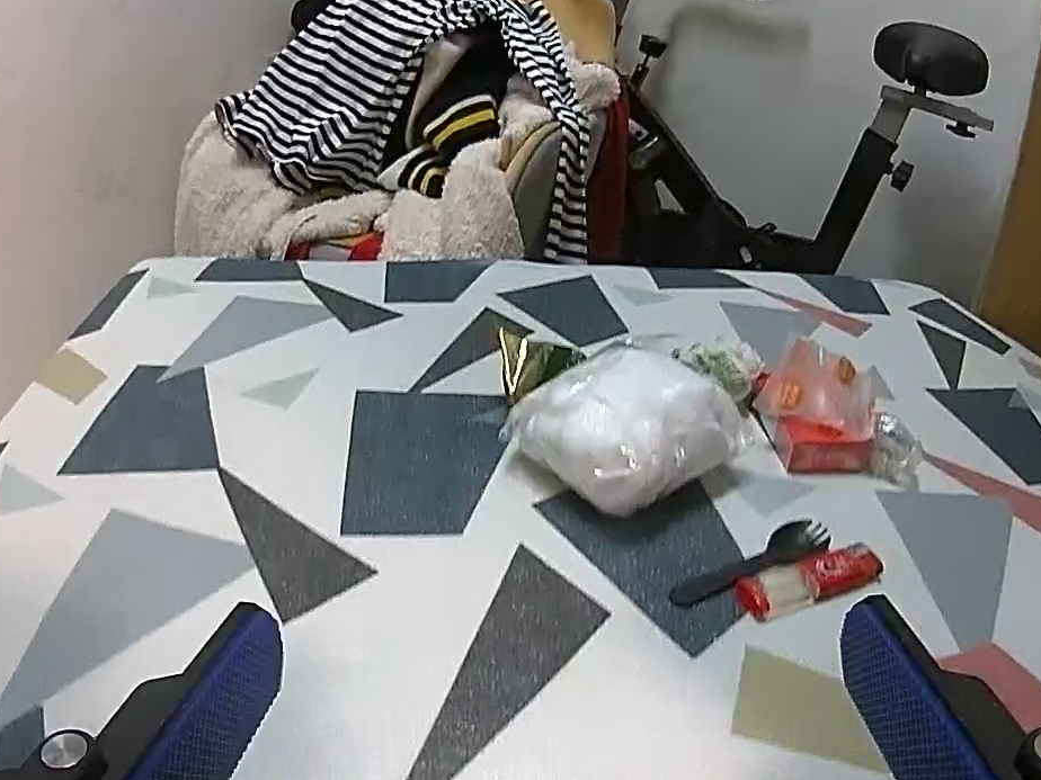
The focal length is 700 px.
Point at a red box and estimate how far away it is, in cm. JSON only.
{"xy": [808, 446], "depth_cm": 41.1}
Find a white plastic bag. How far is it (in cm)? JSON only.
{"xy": [626, 426], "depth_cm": 35.8}
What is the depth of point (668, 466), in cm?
35.7
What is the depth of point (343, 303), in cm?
58.6
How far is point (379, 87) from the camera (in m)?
0.87
